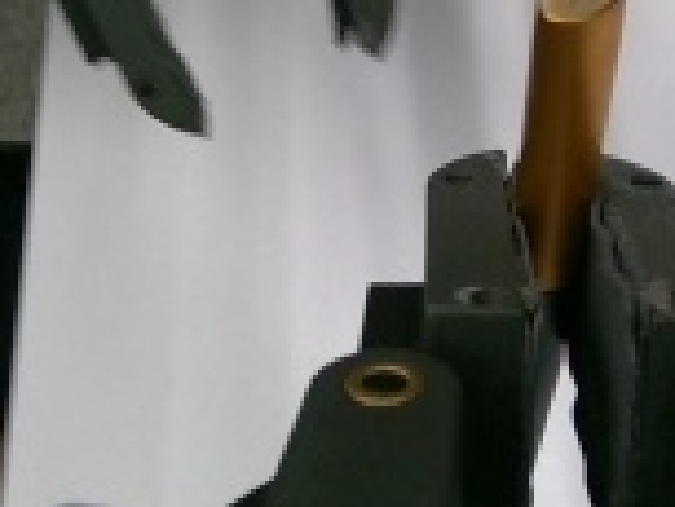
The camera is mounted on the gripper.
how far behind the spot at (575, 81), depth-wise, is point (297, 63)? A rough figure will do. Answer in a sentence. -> Depth-wise, point (297, 63) exceeds the spot at (575, 81) by 22 cm.
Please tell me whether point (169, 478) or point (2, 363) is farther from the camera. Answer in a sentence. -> Between point (169, 478) and point (2, 363), the object deeper in the scene is point (2, 363).
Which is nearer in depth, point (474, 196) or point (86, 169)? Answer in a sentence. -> Of point (474, 196) and point (86, 169), nearest the camera position is point (474, 196).
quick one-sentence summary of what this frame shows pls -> Dark gripper jaws on the right hold a copper-brown cylindrical object upright over a white surface, with two more dark pointed parts at the top edge.
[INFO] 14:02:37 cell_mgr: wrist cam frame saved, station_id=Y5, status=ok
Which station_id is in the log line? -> Station Y5
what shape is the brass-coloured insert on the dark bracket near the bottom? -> It's a round ring with a dark hole in the middle.
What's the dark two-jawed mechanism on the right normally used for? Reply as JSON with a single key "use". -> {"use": "gripping and holding objects"}
